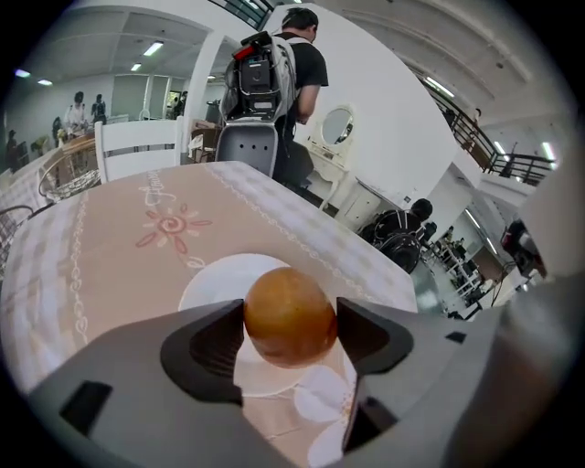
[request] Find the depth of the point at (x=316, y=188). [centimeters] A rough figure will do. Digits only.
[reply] 223
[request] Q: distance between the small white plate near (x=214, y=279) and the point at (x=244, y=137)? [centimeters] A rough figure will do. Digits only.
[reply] 73
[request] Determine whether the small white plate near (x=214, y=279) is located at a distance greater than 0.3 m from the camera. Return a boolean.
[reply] false
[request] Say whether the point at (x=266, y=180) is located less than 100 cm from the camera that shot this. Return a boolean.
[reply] true
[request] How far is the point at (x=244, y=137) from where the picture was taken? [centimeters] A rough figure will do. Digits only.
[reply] 60
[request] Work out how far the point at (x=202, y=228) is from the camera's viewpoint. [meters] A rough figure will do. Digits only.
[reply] 0.20
